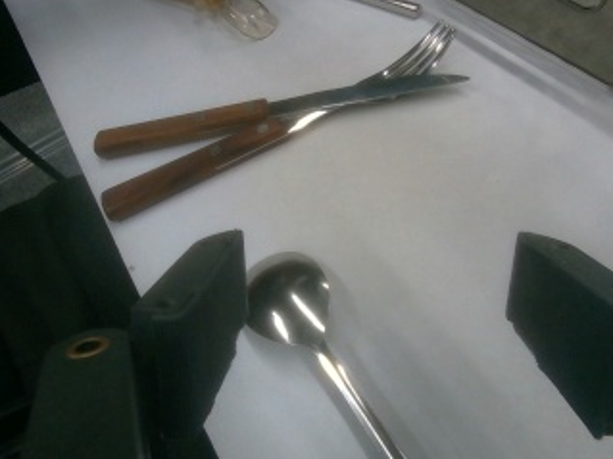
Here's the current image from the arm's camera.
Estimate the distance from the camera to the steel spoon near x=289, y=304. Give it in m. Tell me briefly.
Around 0.163 metres.
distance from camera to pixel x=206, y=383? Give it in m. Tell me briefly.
Roughly 0.073 metres from the viewpoint.
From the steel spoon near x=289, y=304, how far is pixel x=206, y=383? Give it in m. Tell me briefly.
Straight line: 0.090 metres.
